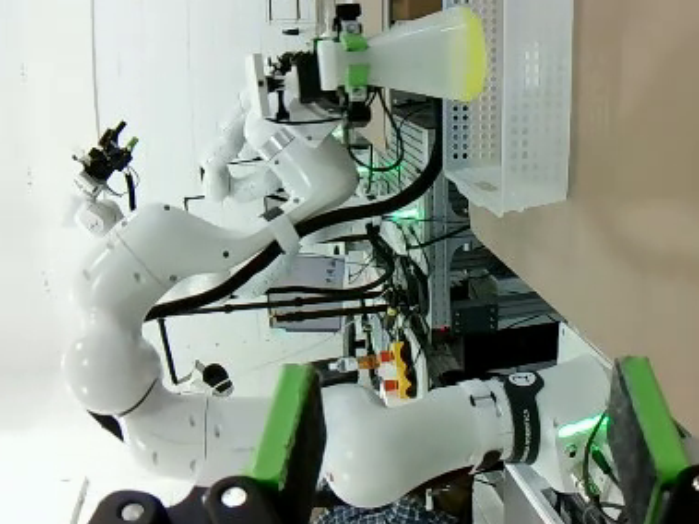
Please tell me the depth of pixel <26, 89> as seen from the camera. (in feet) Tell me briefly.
Pixel <26, 89> sits about 13.5 ft away.
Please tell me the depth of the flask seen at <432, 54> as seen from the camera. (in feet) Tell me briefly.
The flask seen at <432, 54> sits about 2.2 ft away.
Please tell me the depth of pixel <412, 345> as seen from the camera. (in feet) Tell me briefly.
Pixel <412, 345> sits about 6.5 ft away.
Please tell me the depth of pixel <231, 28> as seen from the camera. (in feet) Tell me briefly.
Pixel <231, 28> sits about 13.8 ft away.
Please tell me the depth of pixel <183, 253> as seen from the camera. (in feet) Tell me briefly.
Pixel <183, 253> sits about 2.6 ft away.
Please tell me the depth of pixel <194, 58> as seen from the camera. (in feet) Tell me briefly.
Pixel <194, 58> sits about 13.9 ft away.
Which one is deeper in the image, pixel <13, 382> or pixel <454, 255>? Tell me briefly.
Pixel <13, 382> sits farther back.
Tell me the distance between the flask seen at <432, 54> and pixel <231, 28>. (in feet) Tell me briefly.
Roughly 12.7 ft.
